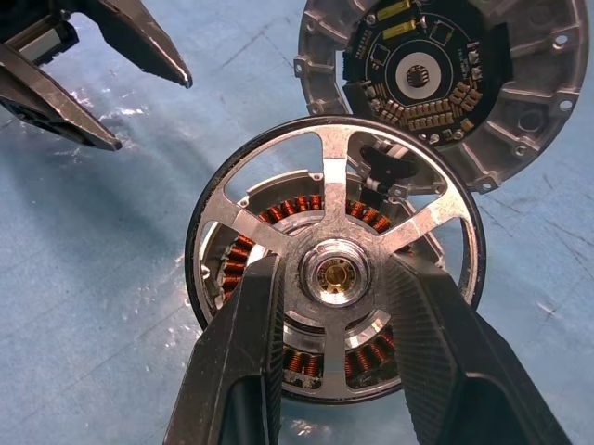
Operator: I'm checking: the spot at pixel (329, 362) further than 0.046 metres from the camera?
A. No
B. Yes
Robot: B. Yes
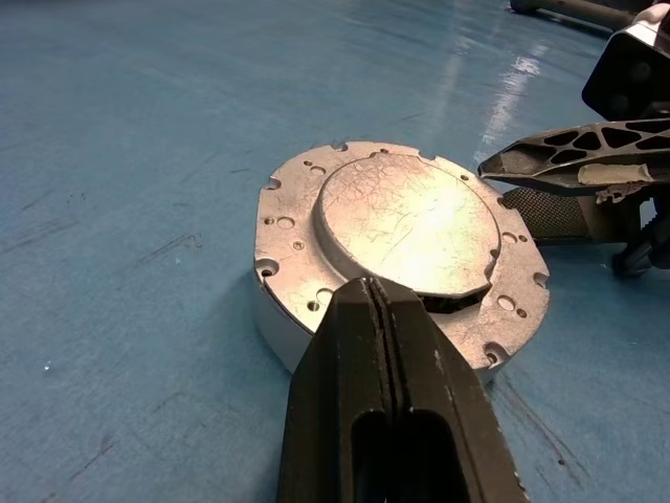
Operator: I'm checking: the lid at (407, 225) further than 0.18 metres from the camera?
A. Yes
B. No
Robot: B. No
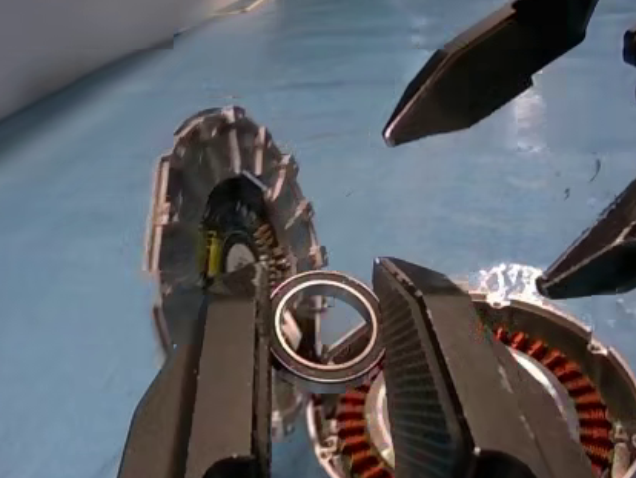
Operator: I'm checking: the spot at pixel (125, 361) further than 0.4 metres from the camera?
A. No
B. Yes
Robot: A. No
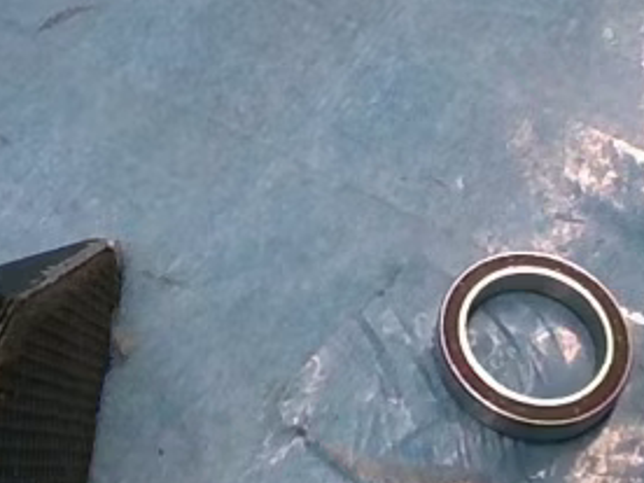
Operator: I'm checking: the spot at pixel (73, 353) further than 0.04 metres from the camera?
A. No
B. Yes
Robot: B. Yes
